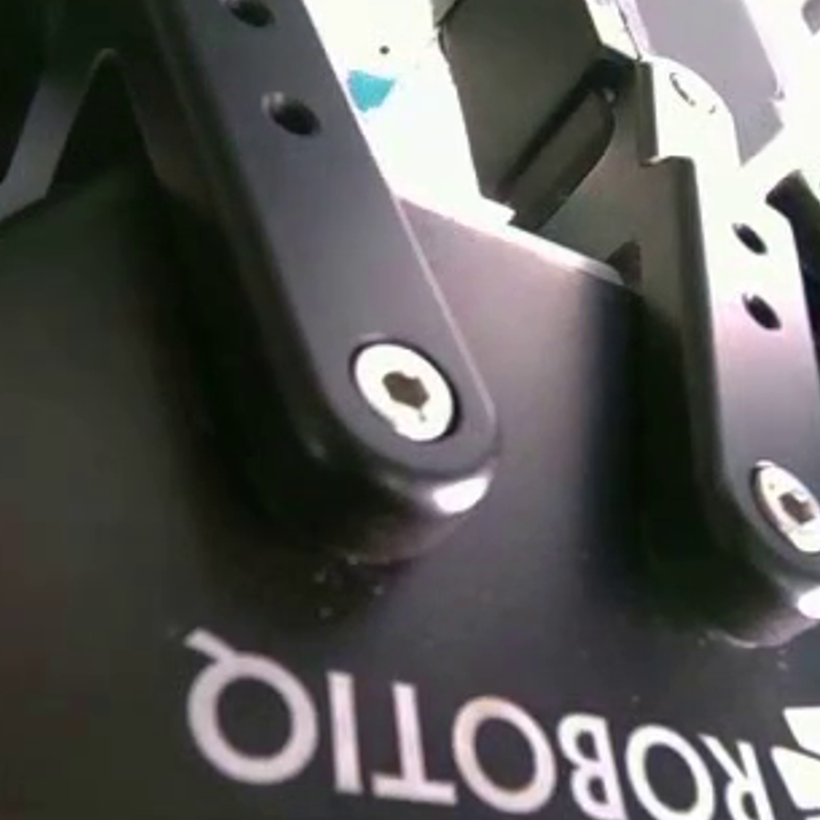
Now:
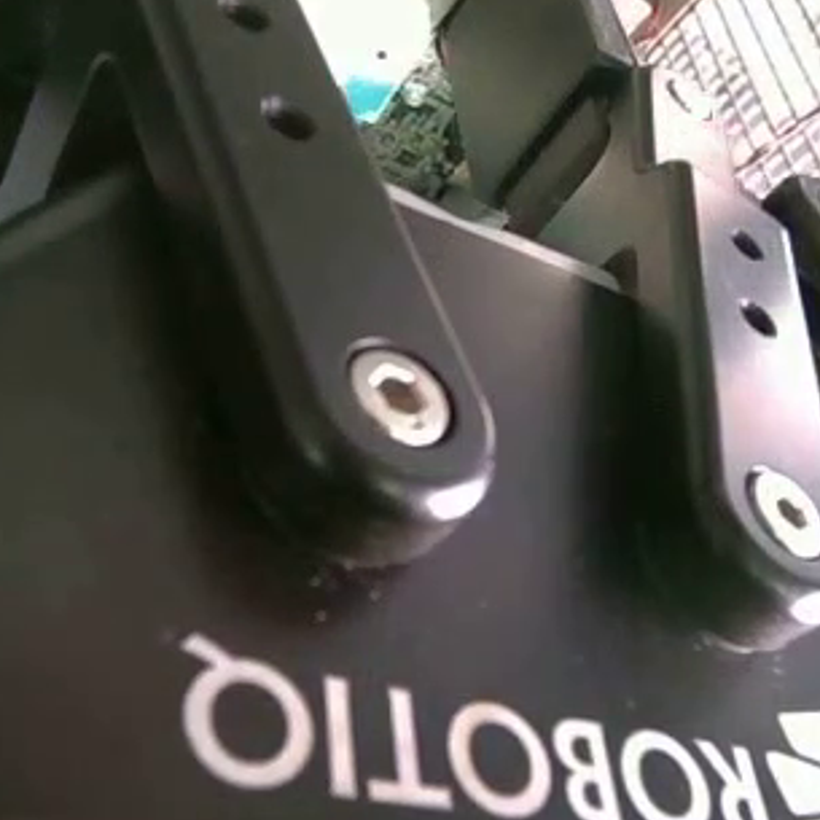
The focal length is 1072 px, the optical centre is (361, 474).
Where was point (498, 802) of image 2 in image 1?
moved
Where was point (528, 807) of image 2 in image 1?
moved
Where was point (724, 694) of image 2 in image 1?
moved
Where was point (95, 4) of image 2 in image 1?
on the gripper
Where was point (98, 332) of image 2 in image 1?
on the gripper
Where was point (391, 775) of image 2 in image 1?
moved
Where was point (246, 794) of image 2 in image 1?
moved
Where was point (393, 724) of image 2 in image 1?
moved
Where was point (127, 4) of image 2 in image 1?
on the gripper
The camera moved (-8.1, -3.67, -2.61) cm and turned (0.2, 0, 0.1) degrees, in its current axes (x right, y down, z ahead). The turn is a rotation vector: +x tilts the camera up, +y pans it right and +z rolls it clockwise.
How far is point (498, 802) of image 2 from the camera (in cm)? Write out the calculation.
In image 1: it moved, so can't triangulate
Estimated depth ≈ 7.0 cm
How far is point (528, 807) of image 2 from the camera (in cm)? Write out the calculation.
In image 1: it moved, so can't triangulate
Estimated depth ≈ 7.0 cm
